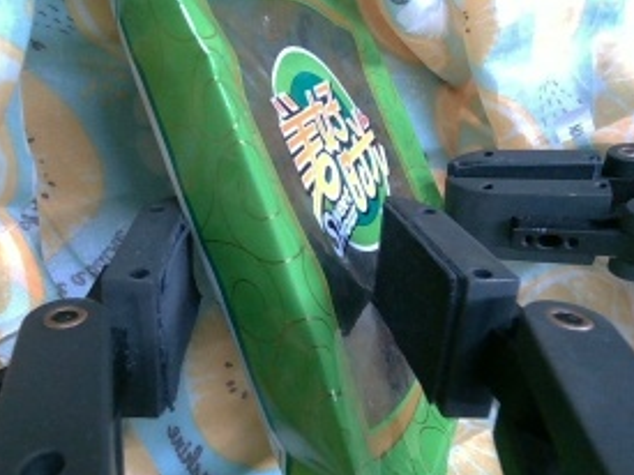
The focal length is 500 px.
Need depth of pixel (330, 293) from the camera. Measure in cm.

9.2 centimeters

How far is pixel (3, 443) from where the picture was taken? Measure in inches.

1.7 inches

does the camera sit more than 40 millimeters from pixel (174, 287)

Yes

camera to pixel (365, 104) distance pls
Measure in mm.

144 millimeters

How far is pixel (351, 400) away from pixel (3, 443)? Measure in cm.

6.5 centimeters

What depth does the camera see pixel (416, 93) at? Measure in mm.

189 millimeters

